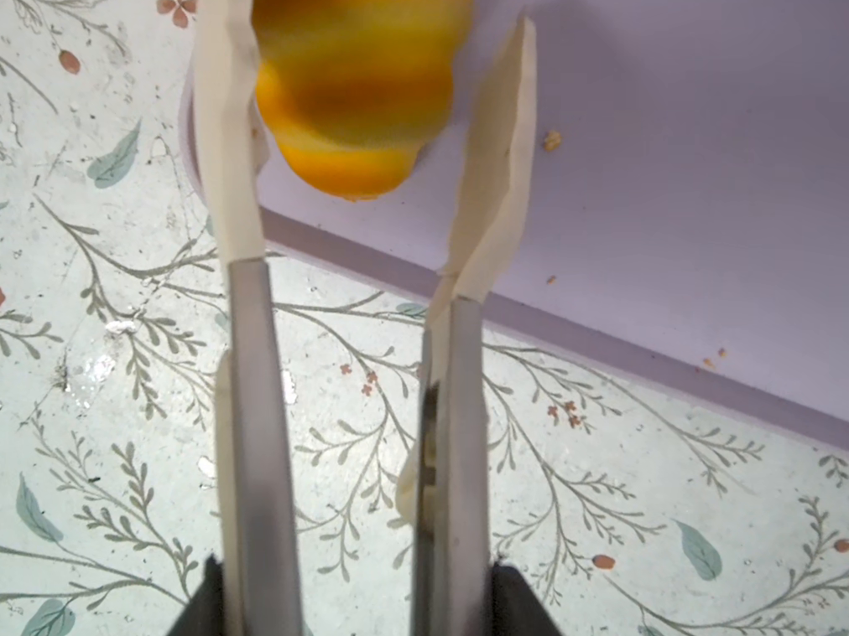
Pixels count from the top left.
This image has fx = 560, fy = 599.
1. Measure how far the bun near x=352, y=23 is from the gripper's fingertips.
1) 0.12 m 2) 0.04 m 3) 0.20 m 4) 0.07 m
1)
